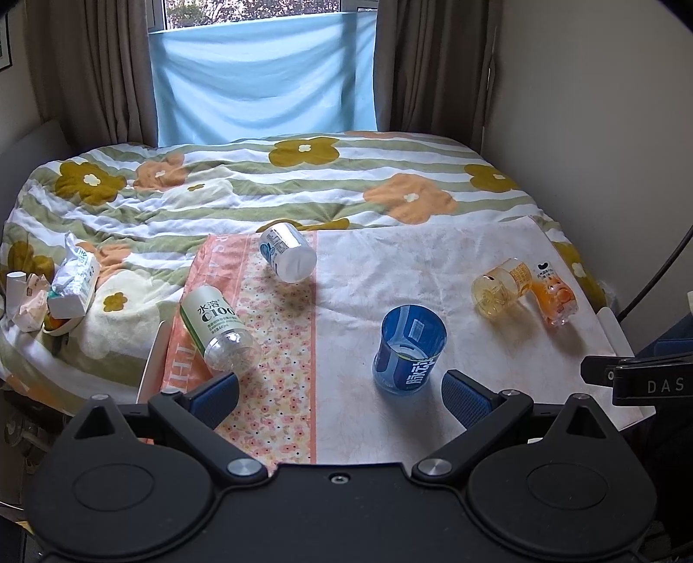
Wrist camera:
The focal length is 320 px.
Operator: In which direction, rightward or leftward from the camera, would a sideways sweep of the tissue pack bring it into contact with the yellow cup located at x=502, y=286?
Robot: Rightward
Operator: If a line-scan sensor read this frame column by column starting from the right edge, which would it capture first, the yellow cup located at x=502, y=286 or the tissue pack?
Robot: The yellow cup
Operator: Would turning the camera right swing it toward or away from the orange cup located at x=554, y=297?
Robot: Toward
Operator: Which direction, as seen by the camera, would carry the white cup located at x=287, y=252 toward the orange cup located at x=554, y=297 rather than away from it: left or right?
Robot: Right
